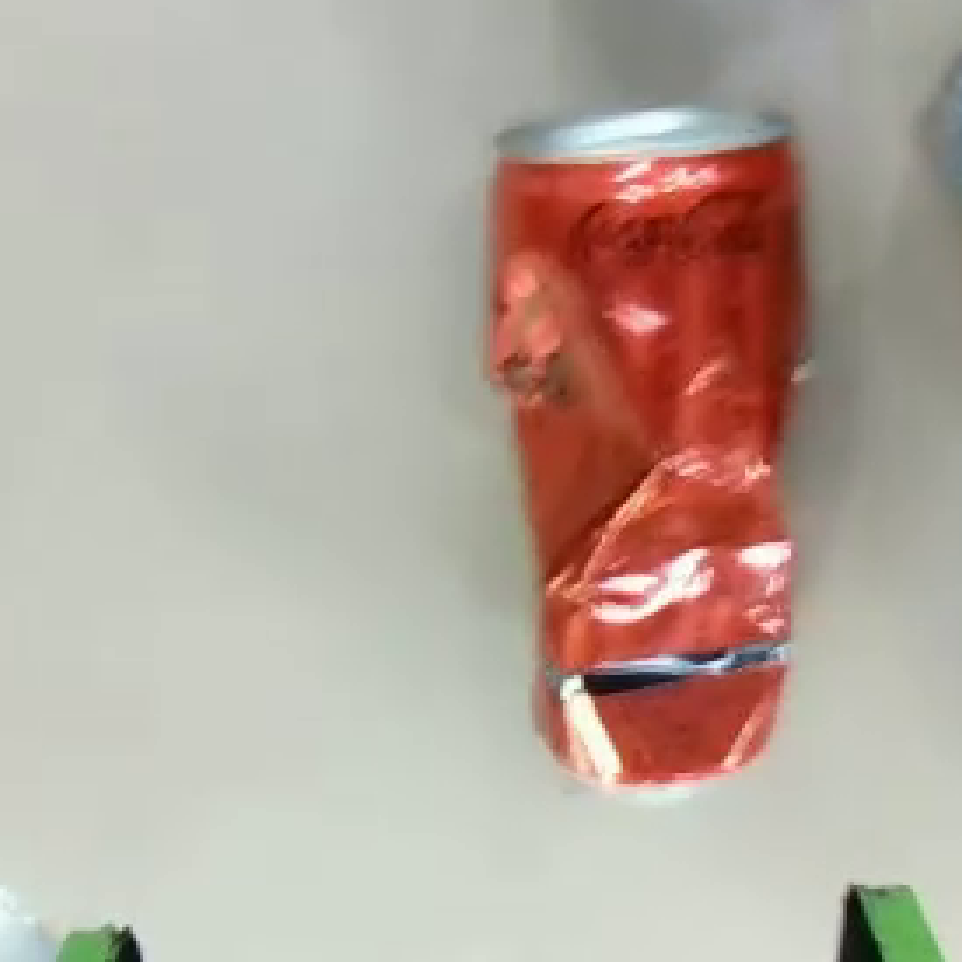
- Camera distance of the red can?
- roughly 0.199 m
- I'm curious how wide the red can is.
- roughly 0.046 m
